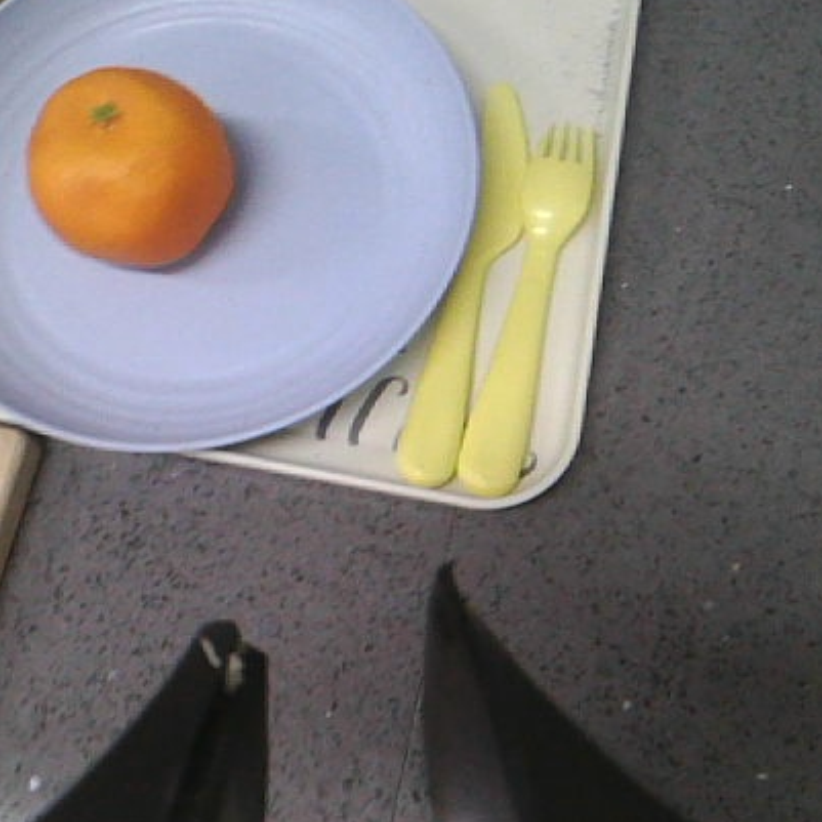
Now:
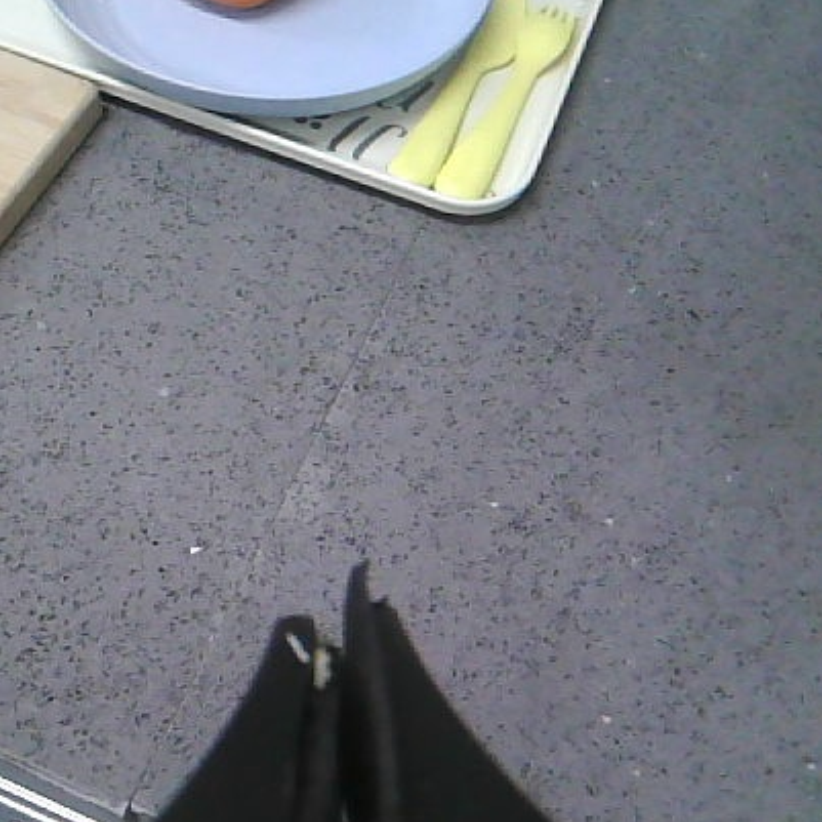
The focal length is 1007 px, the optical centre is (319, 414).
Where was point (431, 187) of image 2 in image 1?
[454, 480]
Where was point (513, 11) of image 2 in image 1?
[510, 154]
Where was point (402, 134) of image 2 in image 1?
[404, 390]
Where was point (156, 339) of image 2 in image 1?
hidden
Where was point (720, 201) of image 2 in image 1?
out of view
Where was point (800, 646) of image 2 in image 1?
out of view
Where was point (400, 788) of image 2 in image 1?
on the gripper
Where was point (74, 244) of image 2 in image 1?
[48, 656]
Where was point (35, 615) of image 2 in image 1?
out of view
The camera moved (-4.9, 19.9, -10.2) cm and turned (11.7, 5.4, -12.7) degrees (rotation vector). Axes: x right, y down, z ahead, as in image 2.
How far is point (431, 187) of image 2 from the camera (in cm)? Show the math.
Same point in image 1: (454, 480)
Lens distortion: small
With the camera's turn undone = (454, 480) rotated by (-11.7, -5.4, 12.7) degrees = (320, 708)
Disparity in y = 708 - 187 = 521 px
Pixels from centre = 708 - 414 = 294 px
Depth = (focal length · move down - pixels from centre · move ahead) / disparity = (1007 · 19.9 - 294 · (-10.2)) / 521 = (20039.3 - (-2998.8)) / 521 = 23038.1 / 521 = 44.2 cm
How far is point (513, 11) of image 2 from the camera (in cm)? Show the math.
Same point in image 1: (510, 154)
Lens distortion: small
With the camera's turn undone = (510, 154) rotated by (-11.7, -5.4, 12.7) degrees = (438, 402)
Disparity in y = 402 - 11 = 391 px
Pixels from centre = 402 - 414 = -12 px
Depth = (focal length · move down - pixels from centre · move ahead) / disparity = (1007 · 19.9 - (-12) · (-10.2)) / 391 = (20039.3 - 122.4) / 391 = 19916.9 / 391 = 50.9 cm
